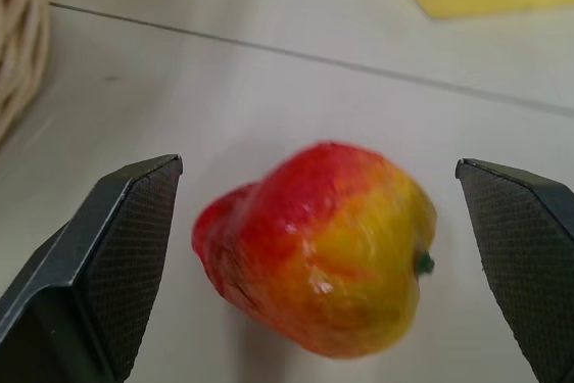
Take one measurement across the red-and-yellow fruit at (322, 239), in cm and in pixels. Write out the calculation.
Real size ≈ 5.2 cm
Opposite edges: (271, 327), (375, 152)
Apparent size = sqrt((375 - 271)^2 + (327 - 152)^2) = 204 px
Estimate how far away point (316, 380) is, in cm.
11.5
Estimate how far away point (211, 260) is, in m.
0.11
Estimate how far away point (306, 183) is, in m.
0.10
